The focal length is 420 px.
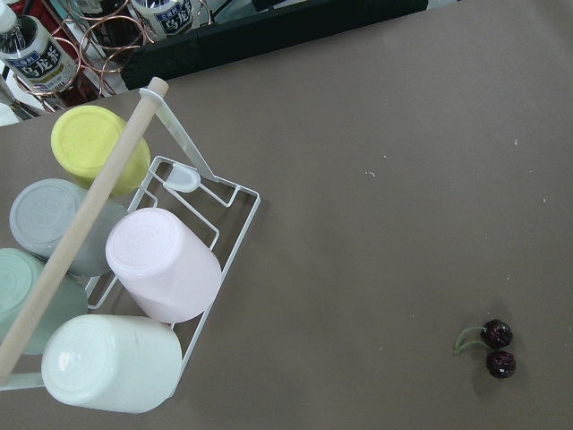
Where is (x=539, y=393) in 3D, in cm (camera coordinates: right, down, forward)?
(23.7, 16.5, 38.9)

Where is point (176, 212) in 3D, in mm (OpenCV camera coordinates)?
(-123, -5, 465)

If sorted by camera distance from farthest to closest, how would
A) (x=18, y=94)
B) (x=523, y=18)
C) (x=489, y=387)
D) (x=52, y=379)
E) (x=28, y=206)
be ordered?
(x=18, y=94) > (x=523, y=18) > (x=489, y=387) > (x=28, y=206) > (x=52, y=379)

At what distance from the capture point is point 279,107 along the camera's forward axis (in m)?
0.497

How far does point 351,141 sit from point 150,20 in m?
0.266

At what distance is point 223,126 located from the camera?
494mm

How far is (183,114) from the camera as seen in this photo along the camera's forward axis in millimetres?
502

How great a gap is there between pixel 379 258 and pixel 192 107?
28.2 centimetres

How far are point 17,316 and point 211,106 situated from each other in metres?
0.318

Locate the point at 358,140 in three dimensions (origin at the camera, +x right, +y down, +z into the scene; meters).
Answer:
(0.082, -0.089, 0.477)

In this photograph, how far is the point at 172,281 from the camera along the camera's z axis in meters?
0.298

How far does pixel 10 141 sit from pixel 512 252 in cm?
58.9

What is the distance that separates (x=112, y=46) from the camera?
59.7 cm

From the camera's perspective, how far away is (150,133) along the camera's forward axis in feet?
1.637

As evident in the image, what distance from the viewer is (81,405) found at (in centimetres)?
26.6

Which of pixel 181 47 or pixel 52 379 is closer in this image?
pixel 52 379

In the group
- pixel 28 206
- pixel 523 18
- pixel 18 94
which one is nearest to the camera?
pixel 28 206

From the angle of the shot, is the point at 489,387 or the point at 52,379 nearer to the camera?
the point at 52,379

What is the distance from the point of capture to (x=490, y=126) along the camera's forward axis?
0.472 m

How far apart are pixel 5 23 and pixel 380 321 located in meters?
0.494

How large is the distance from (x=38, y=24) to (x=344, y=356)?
0.486m

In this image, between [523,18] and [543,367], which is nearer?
[543,367]

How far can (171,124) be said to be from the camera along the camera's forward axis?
13.98 inches
